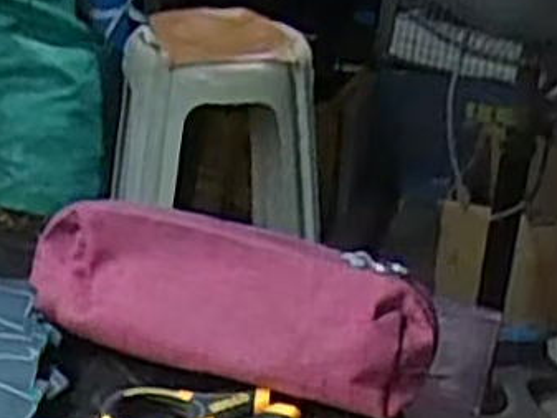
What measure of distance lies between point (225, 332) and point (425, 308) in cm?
10.6

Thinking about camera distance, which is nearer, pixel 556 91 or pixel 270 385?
pixel 270 385

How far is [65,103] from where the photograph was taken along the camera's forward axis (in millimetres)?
1946

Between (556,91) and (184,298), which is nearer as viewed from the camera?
(184,298)

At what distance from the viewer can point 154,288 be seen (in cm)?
60.5

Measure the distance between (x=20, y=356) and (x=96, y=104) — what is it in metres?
1.497

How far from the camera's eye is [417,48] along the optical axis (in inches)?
80.61

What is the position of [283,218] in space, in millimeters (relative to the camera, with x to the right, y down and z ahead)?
(8, 18, 2037)

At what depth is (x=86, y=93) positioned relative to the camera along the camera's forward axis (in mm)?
1995

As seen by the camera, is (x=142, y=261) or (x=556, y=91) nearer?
(x=142, y=261)

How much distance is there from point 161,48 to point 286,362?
1.109 metres

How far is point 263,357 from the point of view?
1.876 feet

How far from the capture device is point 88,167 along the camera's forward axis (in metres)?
1.958

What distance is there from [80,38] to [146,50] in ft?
1.410

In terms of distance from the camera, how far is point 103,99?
6.716 feet

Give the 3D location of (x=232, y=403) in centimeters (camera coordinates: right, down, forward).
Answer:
(-2.4, 10.1, 56.7)

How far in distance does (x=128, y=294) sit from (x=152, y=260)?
24mm

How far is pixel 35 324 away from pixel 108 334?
4.3 centimetres

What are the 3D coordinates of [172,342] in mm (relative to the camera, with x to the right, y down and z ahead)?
(-58, 73, 590)

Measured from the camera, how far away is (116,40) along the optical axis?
6.954ft

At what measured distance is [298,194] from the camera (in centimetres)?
195.6
